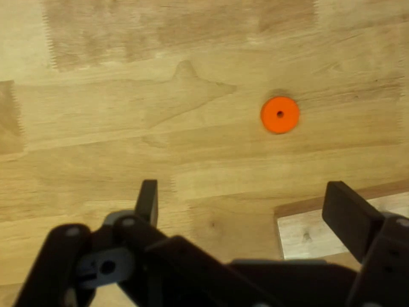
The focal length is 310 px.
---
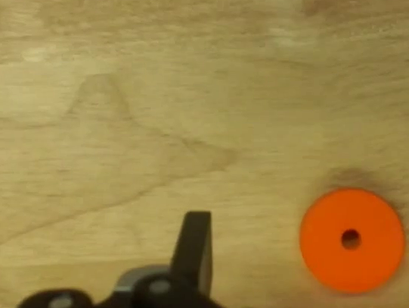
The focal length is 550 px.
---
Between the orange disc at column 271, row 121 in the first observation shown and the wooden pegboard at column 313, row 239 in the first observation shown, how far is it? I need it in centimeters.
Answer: About 14.1 cm apart.
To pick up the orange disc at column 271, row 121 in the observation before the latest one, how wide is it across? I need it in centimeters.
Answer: About 4.0 cm.
